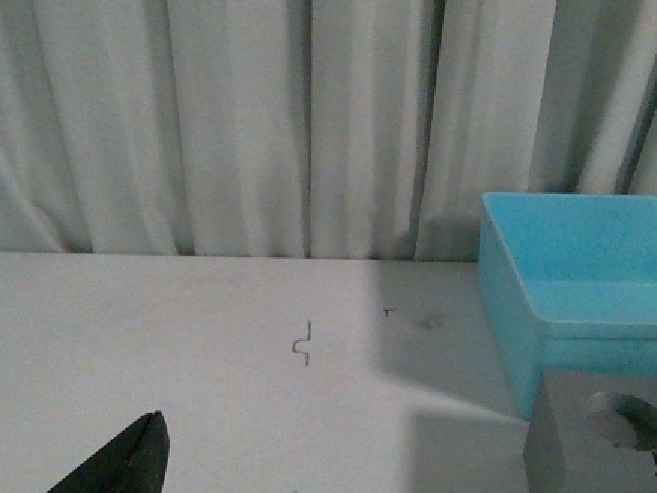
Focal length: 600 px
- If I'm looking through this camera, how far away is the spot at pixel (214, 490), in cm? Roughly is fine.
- About 40cm.
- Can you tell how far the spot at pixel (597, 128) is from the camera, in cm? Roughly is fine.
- 61cm or so.
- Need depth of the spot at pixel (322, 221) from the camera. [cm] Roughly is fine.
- 67cm from the camera.
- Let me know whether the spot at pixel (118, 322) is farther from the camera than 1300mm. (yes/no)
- No.
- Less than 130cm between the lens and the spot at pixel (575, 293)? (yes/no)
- Yes.
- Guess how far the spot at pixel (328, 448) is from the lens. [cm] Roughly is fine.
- It's 44cm away.
